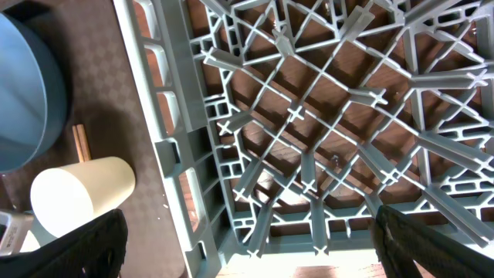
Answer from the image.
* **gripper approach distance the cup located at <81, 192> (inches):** 4.8
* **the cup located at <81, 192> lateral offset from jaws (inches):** left 6.2
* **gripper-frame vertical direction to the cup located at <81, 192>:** down
